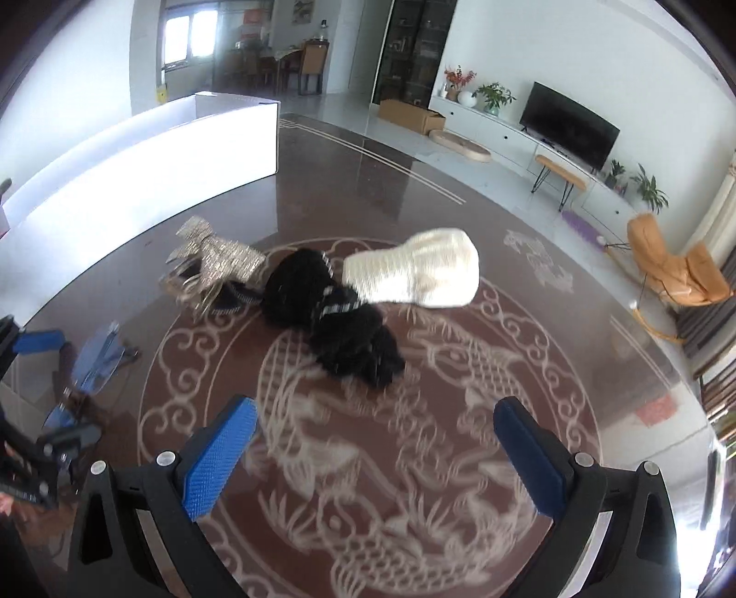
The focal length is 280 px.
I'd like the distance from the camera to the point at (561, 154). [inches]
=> 71.0
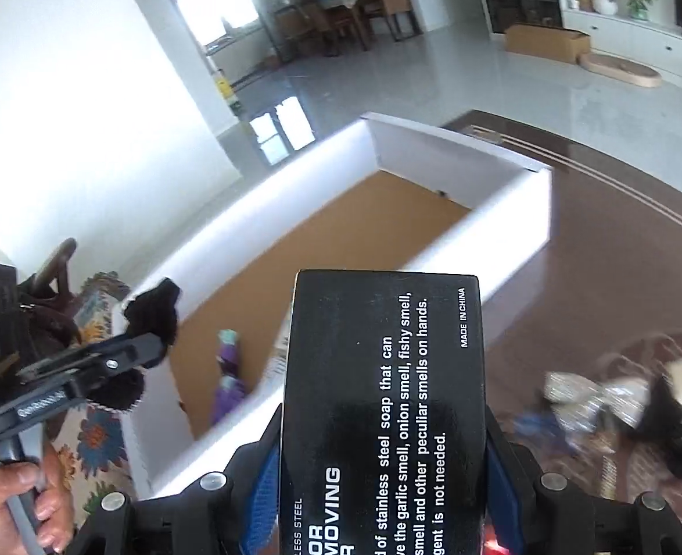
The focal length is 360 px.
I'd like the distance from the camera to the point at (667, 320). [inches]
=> 9.7
